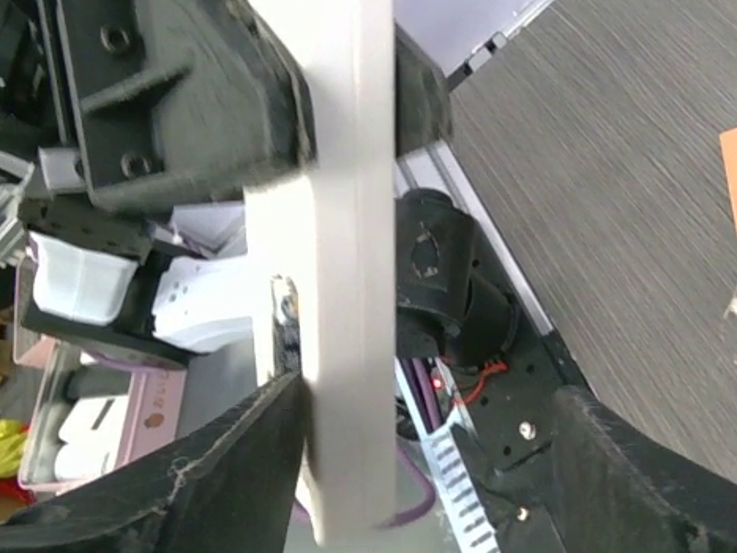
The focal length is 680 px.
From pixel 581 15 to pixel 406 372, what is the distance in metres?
0.32

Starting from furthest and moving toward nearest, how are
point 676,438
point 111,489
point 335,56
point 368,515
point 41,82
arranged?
point 676,438
point 41,82
point 368,515
point 335,56
point 111,489

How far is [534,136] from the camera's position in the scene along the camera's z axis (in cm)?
53.5

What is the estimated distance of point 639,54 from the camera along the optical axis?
0.50 meters

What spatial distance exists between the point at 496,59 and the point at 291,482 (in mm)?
530

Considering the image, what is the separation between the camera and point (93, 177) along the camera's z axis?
17.0 cm

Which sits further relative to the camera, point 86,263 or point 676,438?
point 86,263

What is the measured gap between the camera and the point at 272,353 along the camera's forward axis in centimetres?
15.6

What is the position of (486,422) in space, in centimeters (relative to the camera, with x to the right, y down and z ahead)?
(8.1, 9.9, 45.2)

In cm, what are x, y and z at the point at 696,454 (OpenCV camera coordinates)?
(18.6, 10.1, 36.4)

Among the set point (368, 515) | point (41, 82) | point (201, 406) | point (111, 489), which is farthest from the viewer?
point (201, 406)

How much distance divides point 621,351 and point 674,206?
0.10 metres

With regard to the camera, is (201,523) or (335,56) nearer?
(201,523)

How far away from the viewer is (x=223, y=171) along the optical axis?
0.14 m

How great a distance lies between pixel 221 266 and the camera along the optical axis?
495 millimetres

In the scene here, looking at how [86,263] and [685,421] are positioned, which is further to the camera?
[86,263]

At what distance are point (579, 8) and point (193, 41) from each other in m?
0.49

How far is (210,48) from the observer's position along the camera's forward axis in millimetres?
132

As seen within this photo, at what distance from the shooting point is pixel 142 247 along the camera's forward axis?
13.18 inches

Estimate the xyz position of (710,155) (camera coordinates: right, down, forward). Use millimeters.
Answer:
(223, -79, 429)

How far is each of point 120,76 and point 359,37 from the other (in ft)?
0.25

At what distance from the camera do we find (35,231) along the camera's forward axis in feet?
1.15

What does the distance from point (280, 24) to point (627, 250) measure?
1.210 ft
